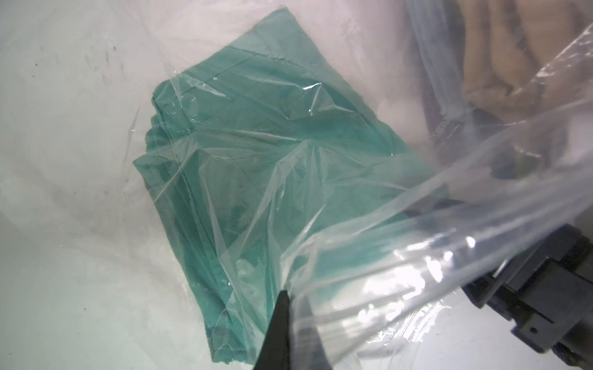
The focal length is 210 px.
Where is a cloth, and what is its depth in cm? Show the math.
Location: (256, 108)
Endpoints: (174, 252), (353, 91)
Apparent size = sqrt((353 - 174)^2 + (252 - 91)^2) = 241 px
Real size: about 27.7 cm
Depth = focal length * real size / apparent size = 210 * 27.7 / 241 = 24.1 cm
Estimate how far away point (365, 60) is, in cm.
26.9
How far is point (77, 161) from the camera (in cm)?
25.0
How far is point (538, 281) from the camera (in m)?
0.13
